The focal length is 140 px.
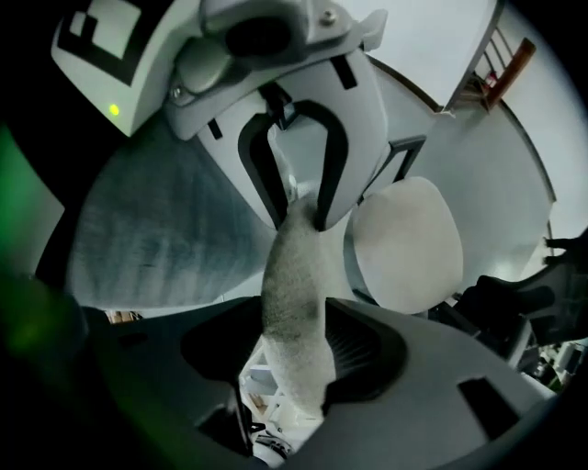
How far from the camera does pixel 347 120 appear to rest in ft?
0.20

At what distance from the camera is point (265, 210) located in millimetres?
106

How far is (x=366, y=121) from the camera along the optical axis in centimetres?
6.0

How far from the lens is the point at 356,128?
6.3 centimetres
